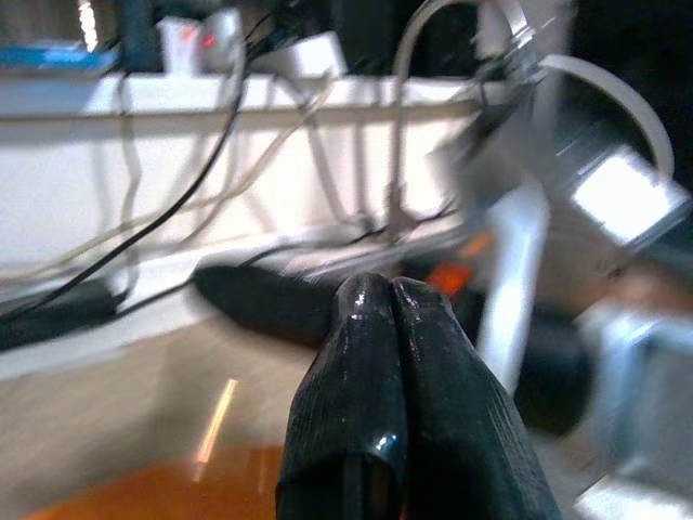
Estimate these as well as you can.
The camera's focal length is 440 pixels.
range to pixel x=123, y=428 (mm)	297
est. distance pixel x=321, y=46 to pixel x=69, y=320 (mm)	411
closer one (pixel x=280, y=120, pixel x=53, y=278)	pixel x=53, y=278
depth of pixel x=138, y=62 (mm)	491
